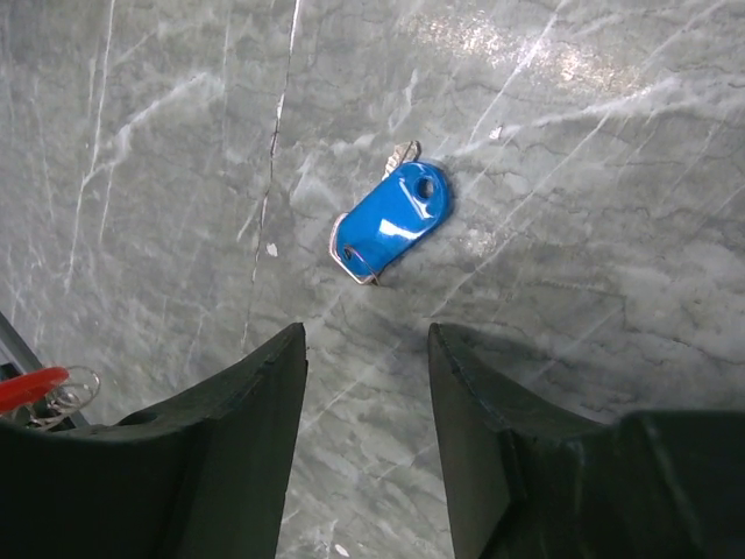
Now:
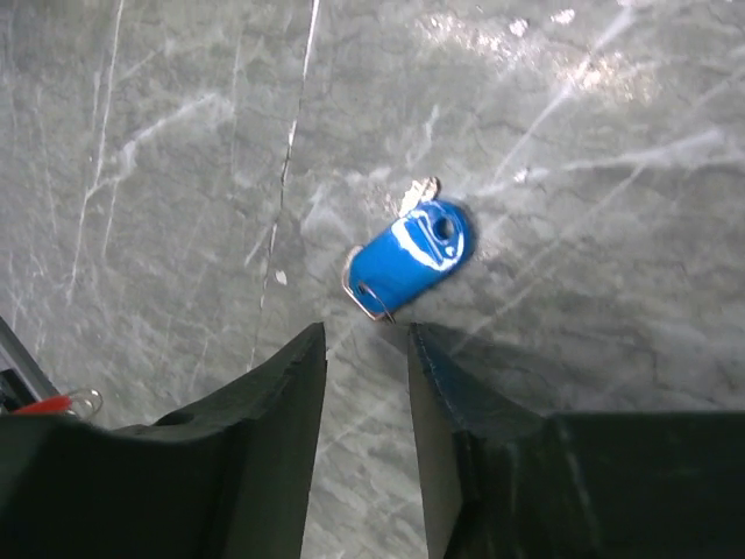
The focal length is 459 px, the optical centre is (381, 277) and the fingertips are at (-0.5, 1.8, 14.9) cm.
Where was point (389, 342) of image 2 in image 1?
[375, 305]
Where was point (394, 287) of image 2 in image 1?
[379, 250]
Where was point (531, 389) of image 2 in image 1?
[510, 342]
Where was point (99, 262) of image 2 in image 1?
[96, 248]
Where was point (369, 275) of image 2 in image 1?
[356, 240]
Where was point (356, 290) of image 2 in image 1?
[344, 256]
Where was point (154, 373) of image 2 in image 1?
[150, 356]
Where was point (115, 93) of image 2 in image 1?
[110, 78]
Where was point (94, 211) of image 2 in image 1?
[91, 197]
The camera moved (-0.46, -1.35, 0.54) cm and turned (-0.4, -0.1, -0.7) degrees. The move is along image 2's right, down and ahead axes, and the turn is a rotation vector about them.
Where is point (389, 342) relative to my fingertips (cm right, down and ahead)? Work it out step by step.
Same point in image 1: (375, 305)
Lens distortion: small
With the camera's turn undone = (375, 305) rotated by (0.4, 0.1, 0.7) degrees = (375, 302)
Parallax in y = 302 − 342 = -40 px
Pixels from centre = 302 − 277 = 25 px
Depth = (focal length × move down − pixels from centre × move ahead) ÷ parallax = (459 × (-1.35) − 25 × 0.54) ÷ (-40) = (-619.65 − 13.5) ÷ (-40) = -633.15 ÷ (-40) = 15.8 cm
Right of the camera = (x − centre x) × depth ÷ focal length = (389 − 381) × 15.8 ÷ 459 = 0.3 cm
Down from the camera = (y − centre y) × depth ÷ focal length = (342 − 277) × 15.8 ÷ 459 = 2.2 cm
From the fingertips = (right, down, depth) − fingertips = (0.3, 2.2, 15.8) − (-0.5, 1.8, 14.9) = (0.8, 0.4, 0.9) cm
If I closed now, would that point be between the fingertips? yes
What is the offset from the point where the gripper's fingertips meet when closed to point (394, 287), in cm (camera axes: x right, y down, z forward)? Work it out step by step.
Same point in image 1: (379, 250)
Lens distortion: small
With the camera's turn undone = (379, 250) rotated by (0.4, 0.1, 0.7) degrees = (380, 247)
Parallax in y = 247 − 287 = -40 px
Pixels from centre = 247 − 277 = -30 px
Depth = (focal length × move down − pixels from centre × move ahead) ÷ parallax = (459 × (-1.35) − (-30) × 0.54) ÷ (-40) = (-619.65 − (-16.2)) ÷ (-40) = -603.45 ÷ (-40) = 15.1 cm
Right of the camera = (x − centre x) × depth ÷ focal length = (394 − 381) × 15.1 ÷ 459 = 0.4 cm
Down from the camera = (y − centre y) × depth ÷ focal length = (287 − 277) × 15.1 ÷ 459 = 0.3 cm
From the fingertips = (right, down, depth) − fingertips = (0.4, 0.3, 15.1) − (-0.5, 1.8, 14.9) = (0.9, -1.5, 0.2) cm
If I closed now, would that point be between the fingertips? maybe
